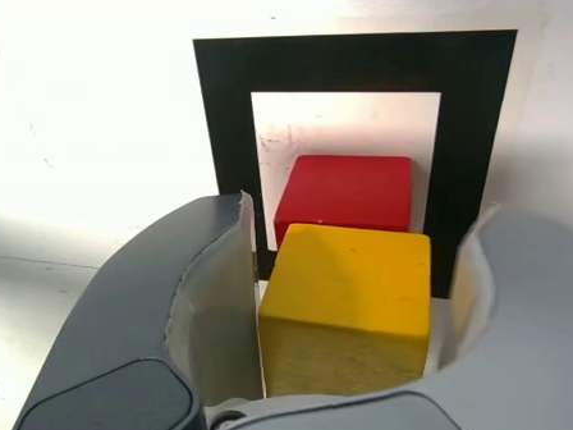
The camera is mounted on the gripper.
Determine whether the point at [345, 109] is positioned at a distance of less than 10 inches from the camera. yes
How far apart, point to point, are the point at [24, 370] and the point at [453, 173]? 12.0 inches
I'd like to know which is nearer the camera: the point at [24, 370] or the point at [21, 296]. the point at [21, 296]
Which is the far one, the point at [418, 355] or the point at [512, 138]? the point at [512, 138]
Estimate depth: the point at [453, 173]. 6.9 inches
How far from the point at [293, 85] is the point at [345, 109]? 0.8 inches
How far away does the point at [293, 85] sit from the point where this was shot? 6.6 inches
